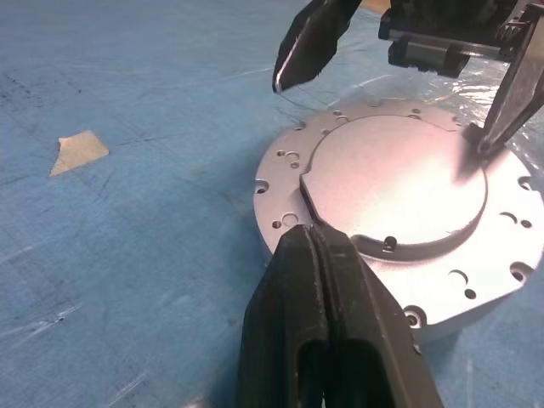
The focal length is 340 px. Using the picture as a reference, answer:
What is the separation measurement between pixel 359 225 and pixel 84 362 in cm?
9.5

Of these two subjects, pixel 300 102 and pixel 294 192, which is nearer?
pixel 294 192

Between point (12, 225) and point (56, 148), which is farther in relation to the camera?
point (56, 148)

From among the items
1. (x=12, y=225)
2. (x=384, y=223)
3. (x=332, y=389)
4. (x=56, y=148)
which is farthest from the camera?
(x=56, y=148)

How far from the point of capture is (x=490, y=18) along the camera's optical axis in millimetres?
138

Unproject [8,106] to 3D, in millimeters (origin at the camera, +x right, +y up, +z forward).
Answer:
(-153, 58, 188)

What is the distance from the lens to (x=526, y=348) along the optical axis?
0.428 ft

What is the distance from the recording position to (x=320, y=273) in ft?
0.233

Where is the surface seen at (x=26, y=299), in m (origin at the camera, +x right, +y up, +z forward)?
(-0.084, -0.032, 0.111)

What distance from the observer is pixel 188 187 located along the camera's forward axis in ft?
0.536

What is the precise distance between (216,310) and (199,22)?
13.28 inches

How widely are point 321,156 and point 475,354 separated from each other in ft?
0.312

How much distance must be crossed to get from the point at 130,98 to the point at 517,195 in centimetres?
21.5

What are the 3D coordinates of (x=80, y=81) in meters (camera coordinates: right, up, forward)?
(-0.131, 0.085, 0.221)

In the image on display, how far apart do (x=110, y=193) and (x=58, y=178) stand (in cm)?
2.7

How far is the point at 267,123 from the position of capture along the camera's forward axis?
0.222 metres

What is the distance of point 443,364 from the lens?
0.121m

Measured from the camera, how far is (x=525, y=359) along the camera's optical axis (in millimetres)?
127

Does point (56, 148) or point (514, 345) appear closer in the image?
point (514, 345)

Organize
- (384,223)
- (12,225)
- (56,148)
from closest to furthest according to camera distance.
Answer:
(384,223), (12,225), (56,148)

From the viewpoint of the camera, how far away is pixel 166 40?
0.301 metres

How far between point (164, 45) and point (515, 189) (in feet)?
0.941

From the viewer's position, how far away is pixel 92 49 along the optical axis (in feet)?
0.855
